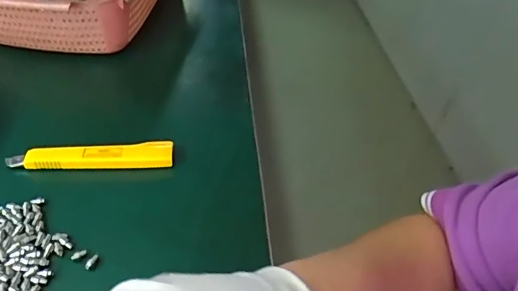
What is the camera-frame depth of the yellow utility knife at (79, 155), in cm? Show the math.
Edge pixels: (6, 158), (173, 155)
Real span parallel to the image plane ≈ 12.8 cm
Apparent span = √((173 - 6)² + (158 - 155)²) = 167 px
Focal length ≈ 450 px
Depth = focal length · real span / apparent span = 450 · 12.8 / 167 = 34.5 cm
